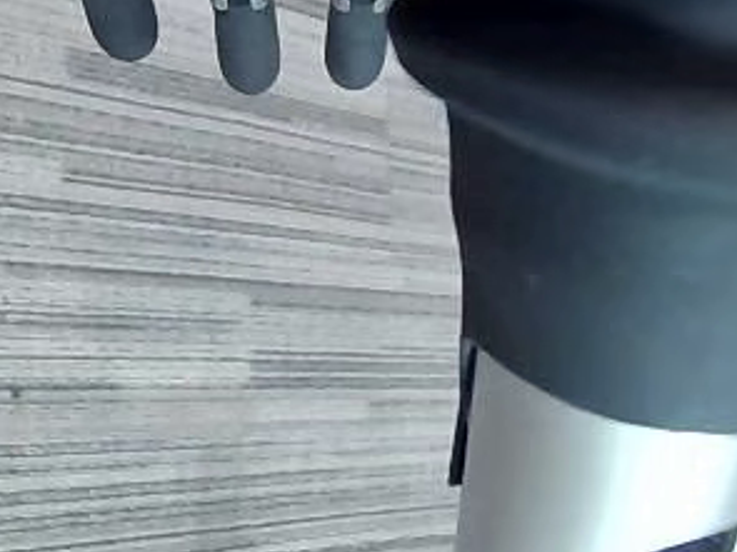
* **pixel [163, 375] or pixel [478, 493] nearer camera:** pixel [478, 493]
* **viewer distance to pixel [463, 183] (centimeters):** 8.0
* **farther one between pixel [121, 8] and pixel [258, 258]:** pixel [258, 258]
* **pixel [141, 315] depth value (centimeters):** 63.0
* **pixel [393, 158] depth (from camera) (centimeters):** 77.2
